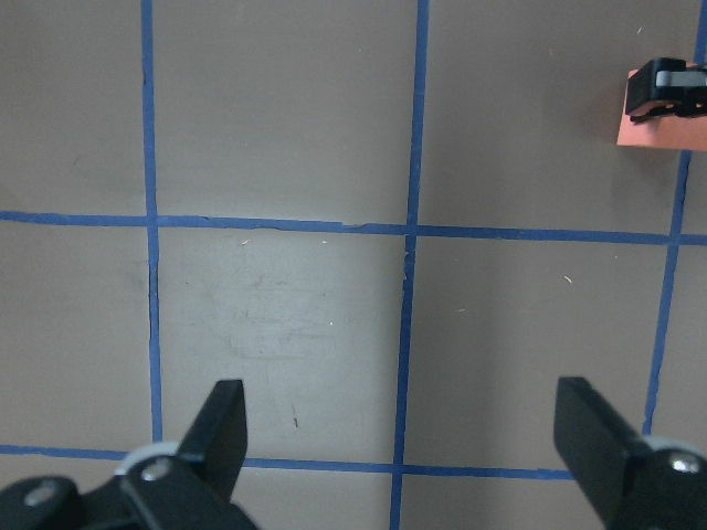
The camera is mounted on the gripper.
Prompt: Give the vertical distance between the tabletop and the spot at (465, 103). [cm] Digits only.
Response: 0.0

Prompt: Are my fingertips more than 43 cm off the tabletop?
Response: No

